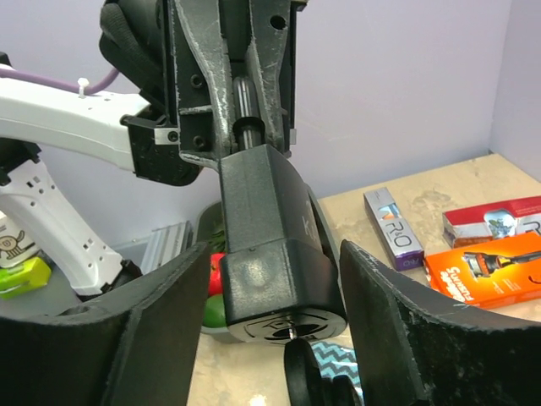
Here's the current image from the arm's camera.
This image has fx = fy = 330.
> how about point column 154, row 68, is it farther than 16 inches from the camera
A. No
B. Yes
A
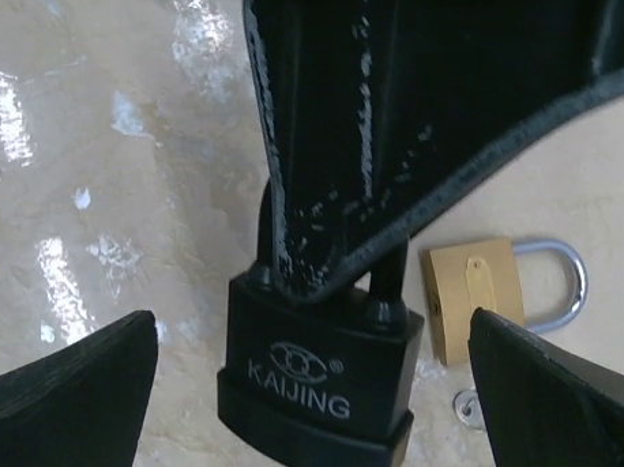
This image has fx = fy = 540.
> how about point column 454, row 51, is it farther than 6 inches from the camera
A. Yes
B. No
B
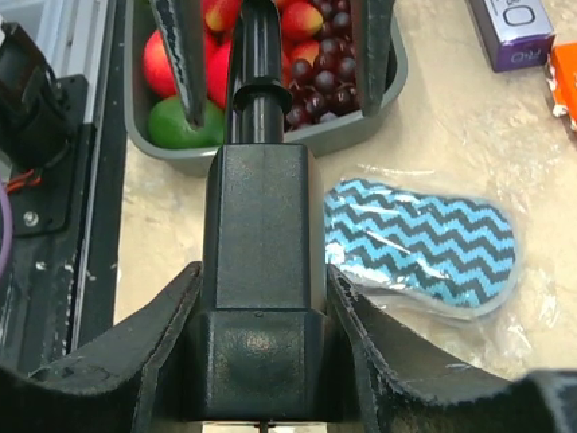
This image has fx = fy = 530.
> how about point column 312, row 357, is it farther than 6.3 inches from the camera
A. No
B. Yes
A
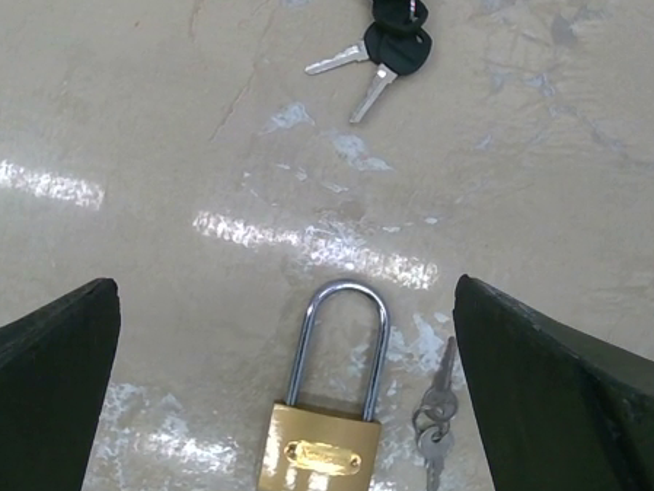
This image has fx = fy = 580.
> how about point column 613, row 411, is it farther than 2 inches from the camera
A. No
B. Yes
B
